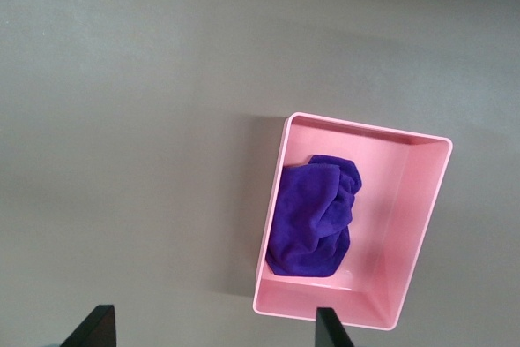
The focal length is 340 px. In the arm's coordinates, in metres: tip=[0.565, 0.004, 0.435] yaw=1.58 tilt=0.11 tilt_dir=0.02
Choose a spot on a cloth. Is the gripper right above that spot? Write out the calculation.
Cloth: at (308, 237)
Spot straight below the gripper: (232, 169)
Gap right in the image ≈ 0.131 m
Gap up in the image ≈ -0.119 m
Image right, in the arm's axes = (cos(yaw), sin(yaw)) = (cos(1.58), sin(1.58)) = (-0.009, 1.000)
Image up, in the arm's axes = (-sin(yaw), cos(yaw)) = (-1.000, -0.009)
Move = gap right × image right + gap up × image up = 0.131 × (-0.009, 1.000) + (-0.119) × (-1.000, -0.009) = (0.118, 0.132) m
New position = tip + move = (0.565, 0.004) + (0.118, 0.132) = (0.683, 0.136) m
Length of the move = √(0.118² + 0.132²) = 0.177 m
Lined up (within 0.02 m)? 0.177 ≥ 0.02, so no
